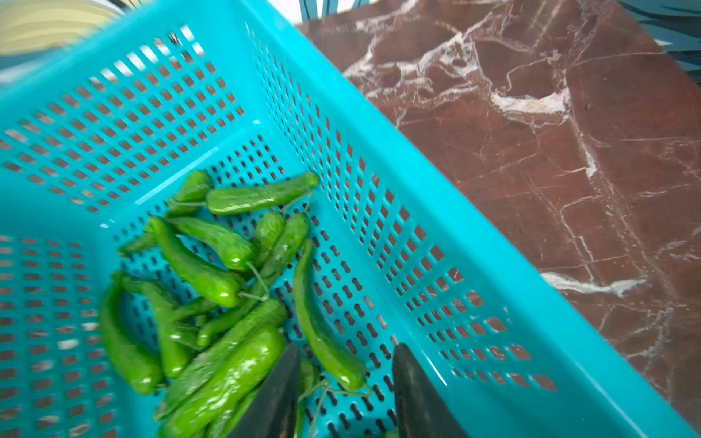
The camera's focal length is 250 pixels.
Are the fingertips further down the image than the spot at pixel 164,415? no
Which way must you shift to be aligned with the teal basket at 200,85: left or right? left
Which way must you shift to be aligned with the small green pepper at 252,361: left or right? left
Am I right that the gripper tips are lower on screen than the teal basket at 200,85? yes
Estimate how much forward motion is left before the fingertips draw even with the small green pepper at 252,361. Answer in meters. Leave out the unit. 0.036
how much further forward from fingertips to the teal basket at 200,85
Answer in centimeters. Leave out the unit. 18.6
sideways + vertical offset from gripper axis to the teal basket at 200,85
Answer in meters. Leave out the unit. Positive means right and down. [-0.133, -0.087]
